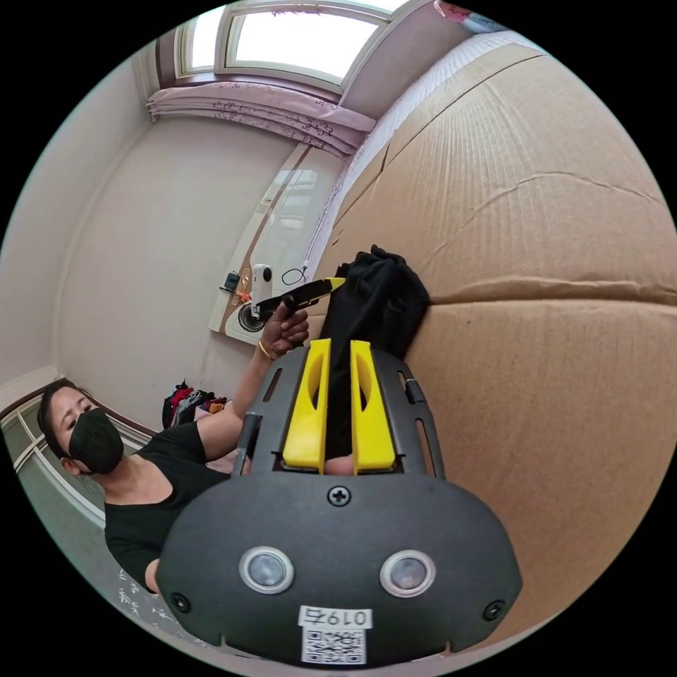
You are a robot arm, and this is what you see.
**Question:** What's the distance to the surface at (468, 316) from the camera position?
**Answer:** 0.17 meters

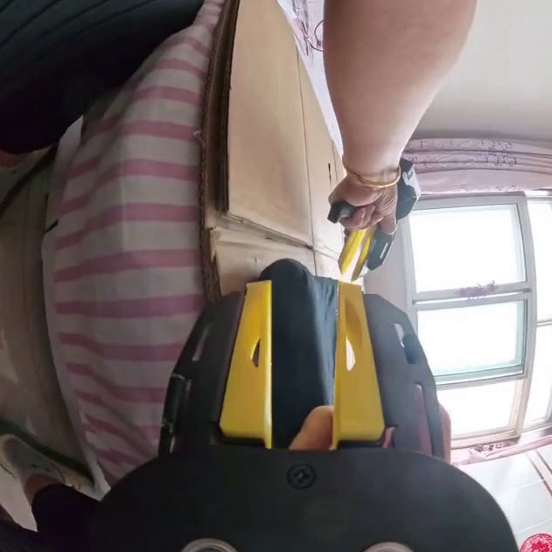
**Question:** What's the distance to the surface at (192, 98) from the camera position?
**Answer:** 0.25 meters

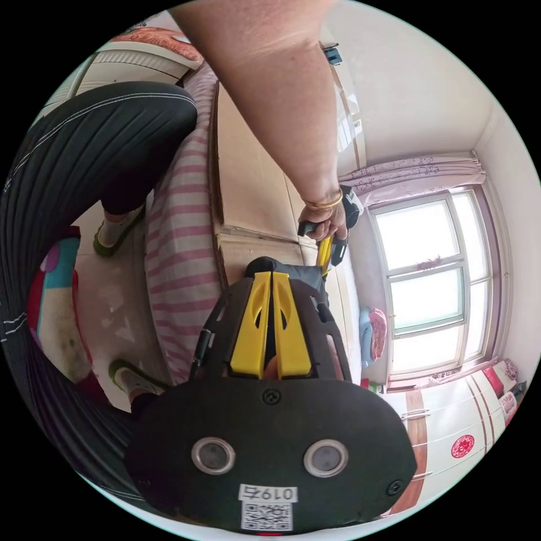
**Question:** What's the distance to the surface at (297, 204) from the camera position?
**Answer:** 0.62 meters

